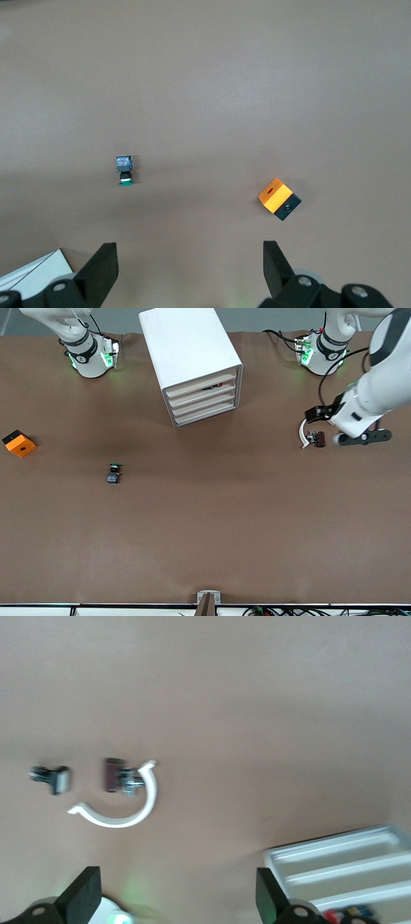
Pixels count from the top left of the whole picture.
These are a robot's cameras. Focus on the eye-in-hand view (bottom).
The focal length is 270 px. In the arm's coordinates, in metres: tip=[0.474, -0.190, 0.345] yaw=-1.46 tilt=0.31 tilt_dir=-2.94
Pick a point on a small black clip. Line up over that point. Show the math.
Small black clip: pixel (51, 778)
Going straight down, the gripper lands at: (182, 743)
Gap right in the picture ≈ -0.243 m
Gap up in the picture ≈ -0.052 m
Picture right, in the arm's axes = (cos(yaw), sin(yaw)) = (cos(-1.46), sin(-1.46)) = (0.111, -0.994)
Picture up, in the arm's axes = (-sin(yaw), cos(yaw)) = (0.994, 0.111)
Move = gap right × picture right + gap up × picture up = -0.243 × (0.111, -0.994) + (-0.052) × (0.994, 0.111) = (-0.079, 0.236) m
New position = tip + move = (0.474, -0.190) + (-0.079, 0.236) = (0.395, 0.046) m
Distance to move = √((-0.079)² + 0.236²) = 0.249 m
Lined up already (within 0.02 m)? 0.249 ≥ 0.02, so no
